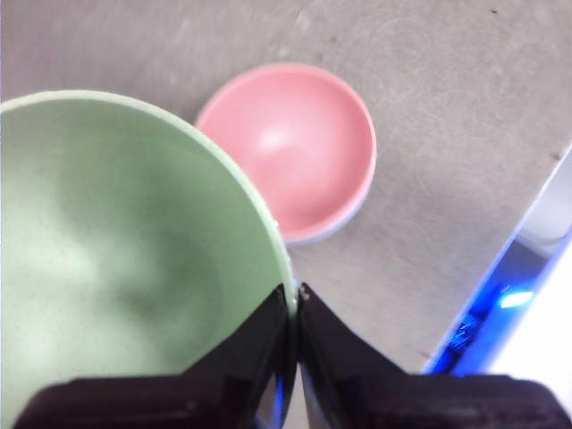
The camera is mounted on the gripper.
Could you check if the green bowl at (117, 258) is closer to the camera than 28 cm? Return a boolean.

true

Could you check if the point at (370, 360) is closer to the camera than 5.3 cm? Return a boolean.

false

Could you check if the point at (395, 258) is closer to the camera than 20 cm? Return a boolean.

false

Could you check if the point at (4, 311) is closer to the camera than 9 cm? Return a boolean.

false

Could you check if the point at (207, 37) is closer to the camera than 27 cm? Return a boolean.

false

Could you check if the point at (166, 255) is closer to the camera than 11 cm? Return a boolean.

false

